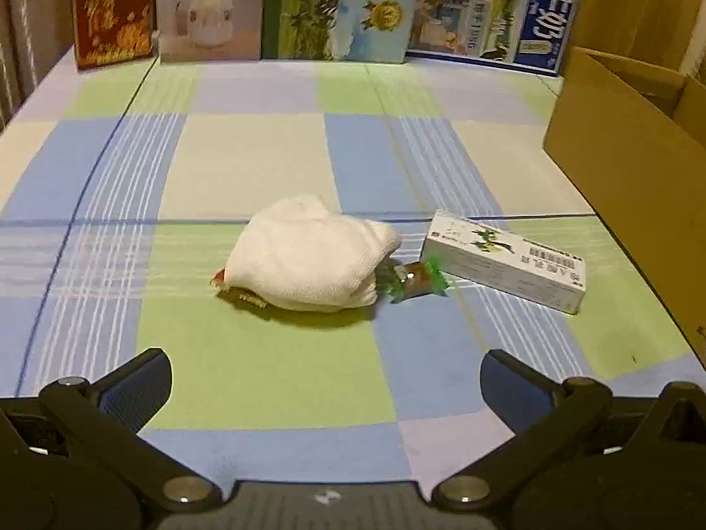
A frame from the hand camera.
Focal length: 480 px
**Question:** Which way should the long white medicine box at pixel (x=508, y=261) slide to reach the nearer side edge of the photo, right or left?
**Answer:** right

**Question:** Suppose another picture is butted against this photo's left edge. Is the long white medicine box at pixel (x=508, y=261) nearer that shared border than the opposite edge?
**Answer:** no

